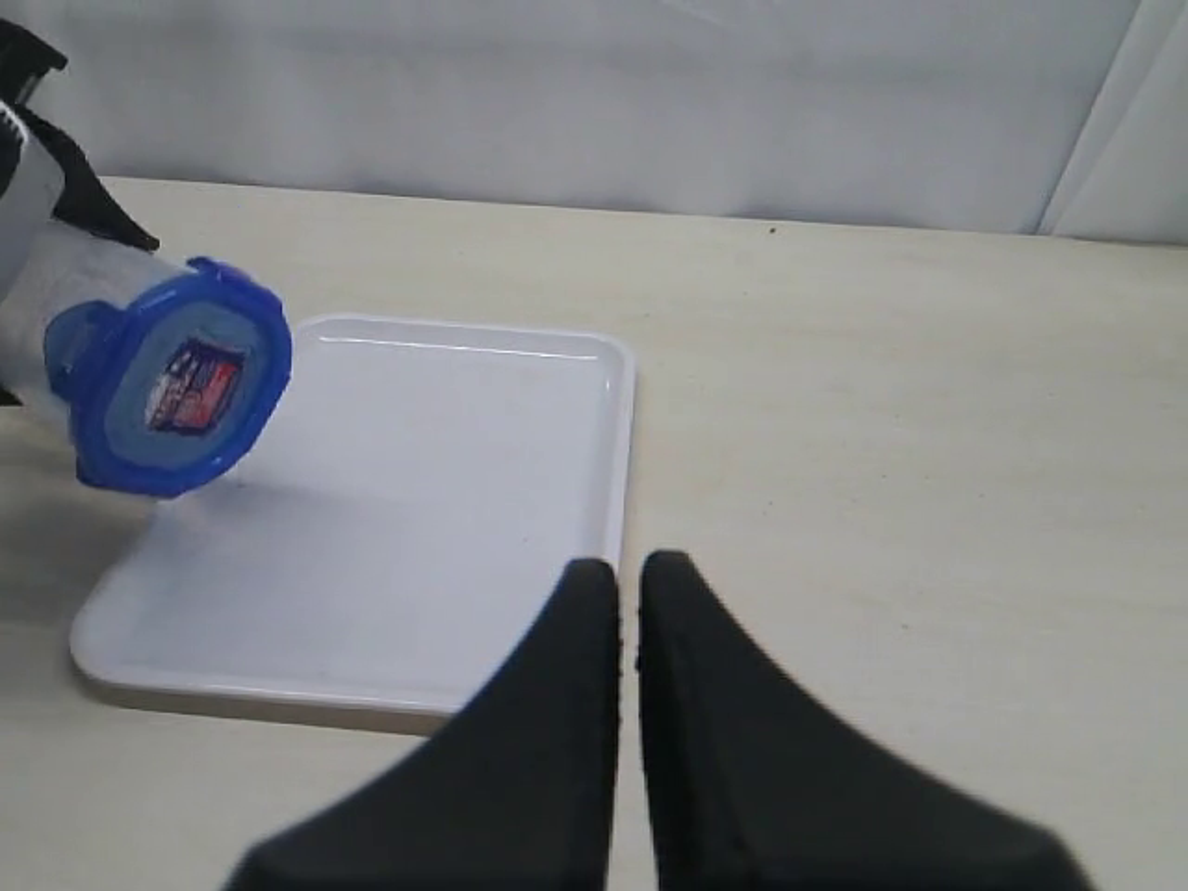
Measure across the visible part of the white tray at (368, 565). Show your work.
Real size: about 20.3 cm
Edges: (175, 502), (621, 537)
Size in the image = sqrt((621 - 175)^2 + (537 - 502)^2) = 447 px
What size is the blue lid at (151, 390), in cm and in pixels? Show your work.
Real size: about 8.1 cm
Edges: (70, 423), (291, 334)
Size in the image = sqrt((291 - 70)^2 + (423 - 334)^2) = 238 px
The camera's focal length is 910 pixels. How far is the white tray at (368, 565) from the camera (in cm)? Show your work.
Depth = focal length * real size / size in the image = 910 * 20.3 / 447 = 41.3 cm
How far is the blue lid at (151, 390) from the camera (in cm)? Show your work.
Depth = focal length * real size / size in the image = 910 * 8.1 / 238 = 31.0 cm
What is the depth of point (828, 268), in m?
0.66
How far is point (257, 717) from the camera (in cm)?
33.4
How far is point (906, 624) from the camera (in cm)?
38.0
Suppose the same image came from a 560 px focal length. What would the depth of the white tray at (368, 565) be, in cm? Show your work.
Depth = focal length * real size / size in the image = 560 * 20.3 / 447 = 25.4 cm
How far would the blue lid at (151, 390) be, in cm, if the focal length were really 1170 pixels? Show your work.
Depth = focal length * real size / size in the image = 1170 * 8.1 / 238 = 39.8 cm
